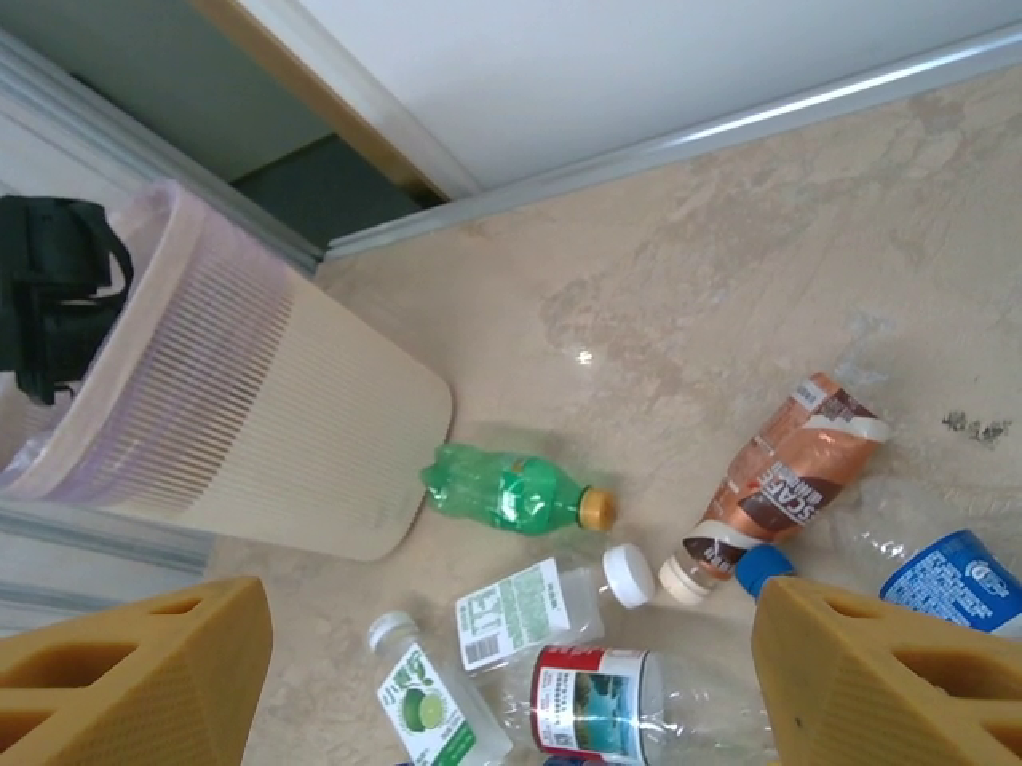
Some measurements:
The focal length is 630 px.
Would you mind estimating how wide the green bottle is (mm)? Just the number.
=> 58
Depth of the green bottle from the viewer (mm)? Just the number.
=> 478
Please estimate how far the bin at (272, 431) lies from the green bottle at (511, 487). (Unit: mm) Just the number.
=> 179
